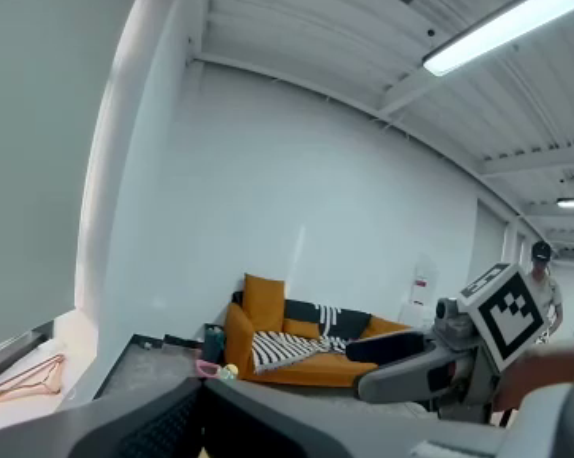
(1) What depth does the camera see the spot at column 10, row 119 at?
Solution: The depth is 0.33 m.
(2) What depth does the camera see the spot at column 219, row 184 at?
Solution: The depth is 2.05 m.
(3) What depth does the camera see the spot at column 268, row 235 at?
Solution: The depth is 2.21 m.
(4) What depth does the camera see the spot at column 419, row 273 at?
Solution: The depth is 2.88 m.
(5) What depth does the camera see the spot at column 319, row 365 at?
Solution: The depth is 1.66 m.
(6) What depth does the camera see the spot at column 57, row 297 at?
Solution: The depth is 0.61 m.
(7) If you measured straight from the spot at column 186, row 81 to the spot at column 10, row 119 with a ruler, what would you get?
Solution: Somewhere around 1.96 m.
